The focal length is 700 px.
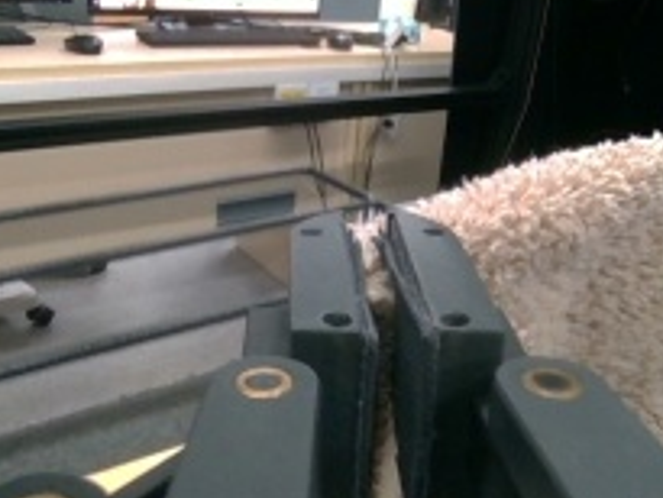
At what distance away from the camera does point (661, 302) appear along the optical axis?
0.169m

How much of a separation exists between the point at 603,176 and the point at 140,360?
1.623 metres

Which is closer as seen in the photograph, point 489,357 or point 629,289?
point 489,357

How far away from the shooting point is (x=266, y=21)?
5.931 ft

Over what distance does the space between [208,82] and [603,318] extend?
1328 mm

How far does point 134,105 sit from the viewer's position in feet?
4.474

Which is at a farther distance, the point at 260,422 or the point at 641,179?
the point at 641,179

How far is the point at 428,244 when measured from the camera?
99 mm

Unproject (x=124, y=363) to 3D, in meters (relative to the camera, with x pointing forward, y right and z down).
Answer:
(1.659, -0.497, 0.274)

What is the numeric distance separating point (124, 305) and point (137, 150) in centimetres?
60.7

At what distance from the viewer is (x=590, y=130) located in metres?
1.595

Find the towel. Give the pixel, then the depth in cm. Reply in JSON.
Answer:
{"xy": [580, 266], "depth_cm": 16.3}

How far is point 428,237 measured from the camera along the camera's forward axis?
0.101 m

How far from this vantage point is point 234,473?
57 millimetres

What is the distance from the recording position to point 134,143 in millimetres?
1421

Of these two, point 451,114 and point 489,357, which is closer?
point 489,357

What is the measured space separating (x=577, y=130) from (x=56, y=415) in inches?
51.42

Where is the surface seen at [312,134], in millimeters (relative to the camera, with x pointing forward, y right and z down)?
(1646, -48, -270)
